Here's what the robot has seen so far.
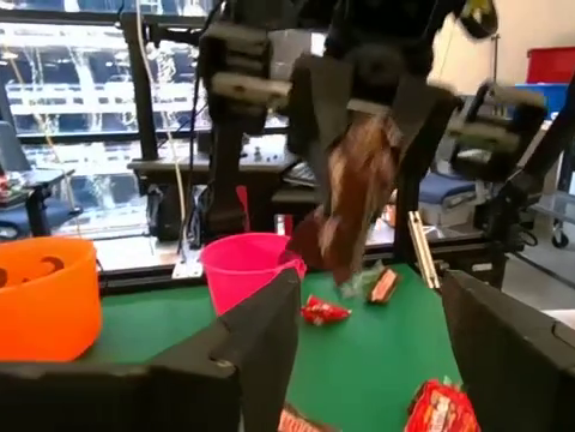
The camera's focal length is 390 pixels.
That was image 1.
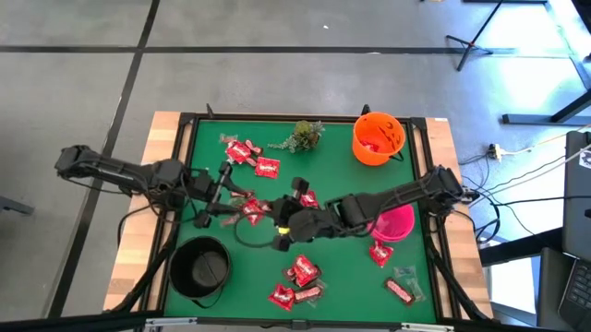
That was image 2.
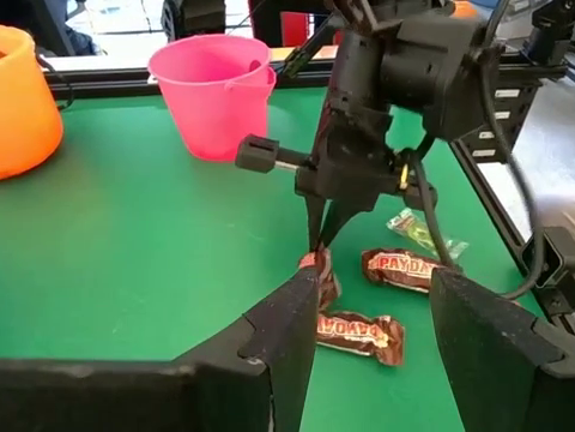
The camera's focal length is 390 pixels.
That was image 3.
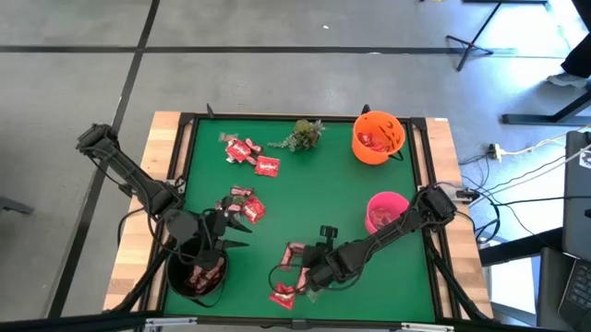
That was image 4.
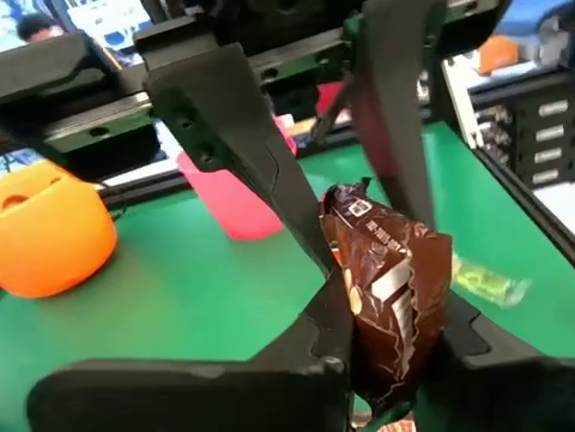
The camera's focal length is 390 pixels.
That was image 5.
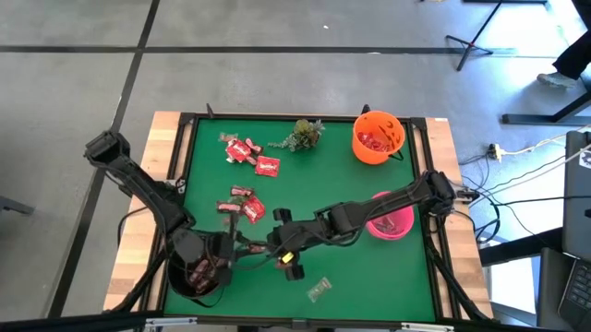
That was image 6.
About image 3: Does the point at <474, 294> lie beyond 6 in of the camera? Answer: no
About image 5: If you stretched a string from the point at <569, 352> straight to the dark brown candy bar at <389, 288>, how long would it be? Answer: 11.2 in
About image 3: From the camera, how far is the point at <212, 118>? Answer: 18.3 in
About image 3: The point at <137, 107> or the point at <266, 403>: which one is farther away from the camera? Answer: the point at <137, 107>
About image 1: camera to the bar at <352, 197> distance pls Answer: 6.3 in
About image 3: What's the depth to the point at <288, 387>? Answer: 2.9 in
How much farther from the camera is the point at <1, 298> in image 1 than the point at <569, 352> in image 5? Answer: 6.8 in
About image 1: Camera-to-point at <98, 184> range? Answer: 128.6 in
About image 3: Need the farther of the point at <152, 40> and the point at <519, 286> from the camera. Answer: the point at <152, 40>
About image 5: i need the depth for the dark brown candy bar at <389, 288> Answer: 2.7 in
